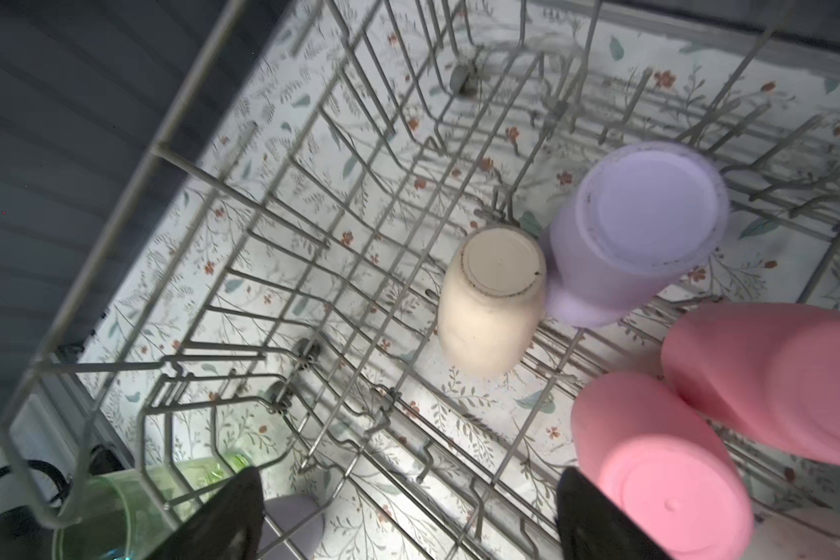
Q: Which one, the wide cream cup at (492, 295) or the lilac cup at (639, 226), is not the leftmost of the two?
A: the lilac cup
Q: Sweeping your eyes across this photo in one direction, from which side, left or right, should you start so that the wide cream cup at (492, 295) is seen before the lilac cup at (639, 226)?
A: left
